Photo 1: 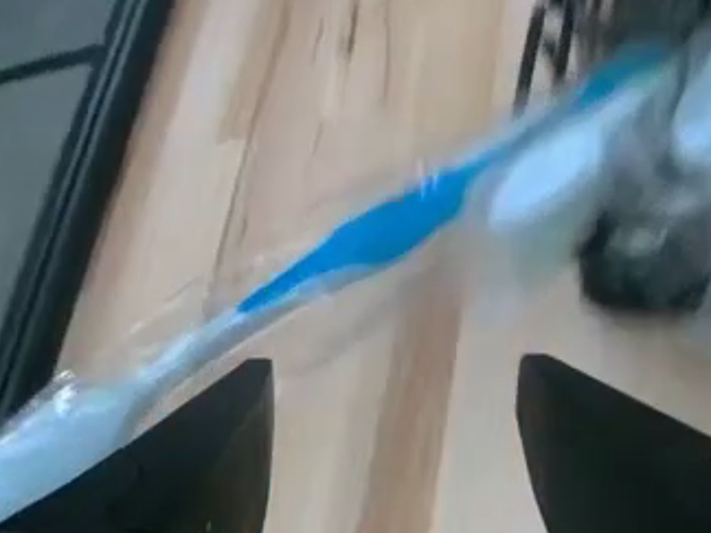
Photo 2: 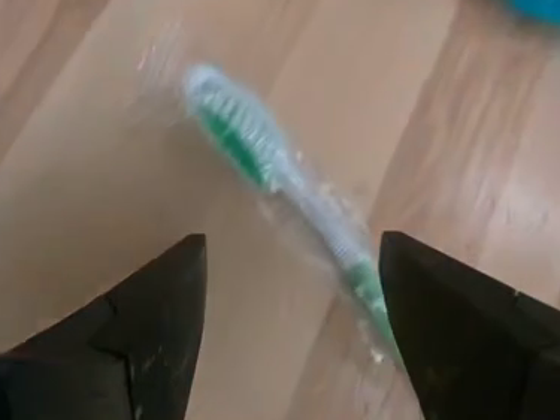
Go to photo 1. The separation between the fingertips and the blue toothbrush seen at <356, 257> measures 3 cm.
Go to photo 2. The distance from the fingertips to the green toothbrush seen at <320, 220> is 2 cm.
